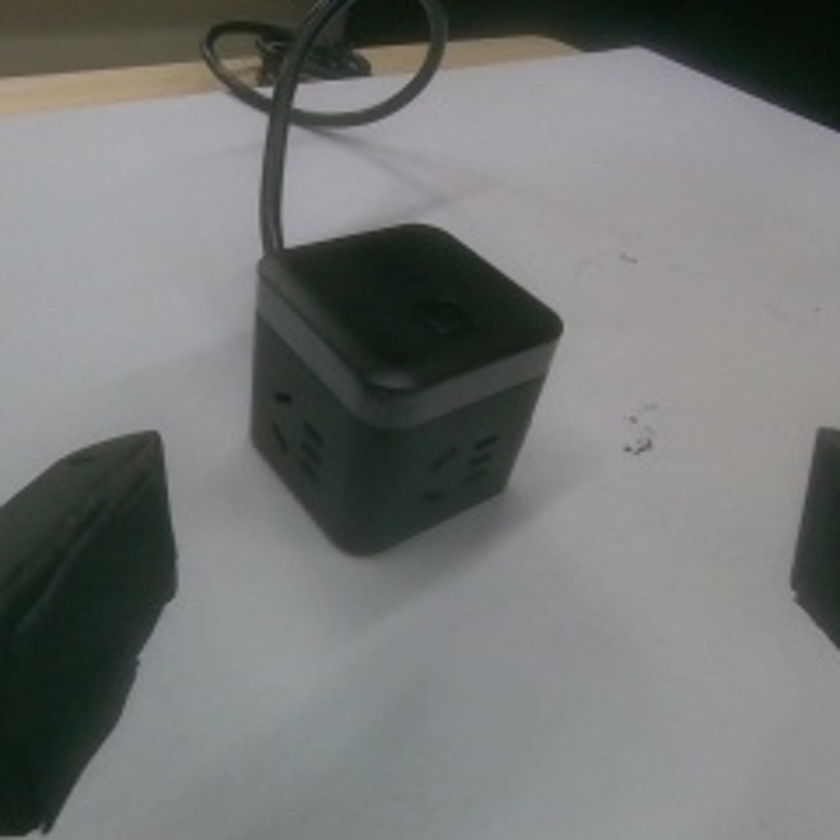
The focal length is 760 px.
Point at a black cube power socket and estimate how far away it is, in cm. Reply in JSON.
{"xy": [407, 341], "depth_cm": 16.9}
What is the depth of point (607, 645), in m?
0.19
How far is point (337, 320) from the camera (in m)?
0.17
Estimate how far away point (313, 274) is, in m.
0.18
